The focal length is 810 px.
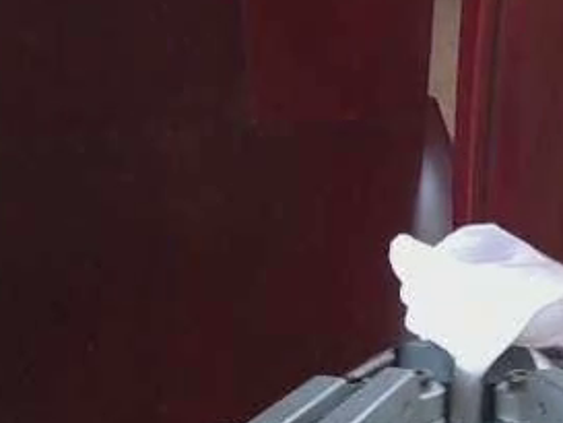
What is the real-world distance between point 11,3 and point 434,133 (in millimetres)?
417

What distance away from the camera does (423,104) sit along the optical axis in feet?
2.803

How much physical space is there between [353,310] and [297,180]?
166 millimetres

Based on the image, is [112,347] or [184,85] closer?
[112,347]

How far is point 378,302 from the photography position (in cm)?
69.1

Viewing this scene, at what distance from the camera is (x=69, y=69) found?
79.7 cm

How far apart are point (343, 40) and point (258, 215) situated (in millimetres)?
194

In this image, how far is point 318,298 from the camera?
0.697 metres

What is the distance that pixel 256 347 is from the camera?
66.7 cm

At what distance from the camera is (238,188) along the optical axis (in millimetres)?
793

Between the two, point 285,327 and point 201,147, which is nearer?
point 285,327

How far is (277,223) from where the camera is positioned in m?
0.760

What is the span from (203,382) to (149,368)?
45mm

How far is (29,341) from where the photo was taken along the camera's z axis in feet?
2.249

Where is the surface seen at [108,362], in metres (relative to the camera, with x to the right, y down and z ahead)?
(-0.131, 0.116, 0.665)

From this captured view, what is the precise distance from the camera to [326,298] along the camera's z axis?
69.6 centimetres

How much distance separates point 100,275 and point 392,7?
0.367 metres

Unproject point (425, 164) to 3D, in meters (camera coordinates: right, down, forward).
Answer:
(0.147, -0.048, 0.807)

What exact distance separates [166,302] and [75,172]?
0.189 meters

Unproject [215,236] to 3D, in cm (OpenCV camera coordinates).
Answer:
(-5.7, 2.2, 75.4)
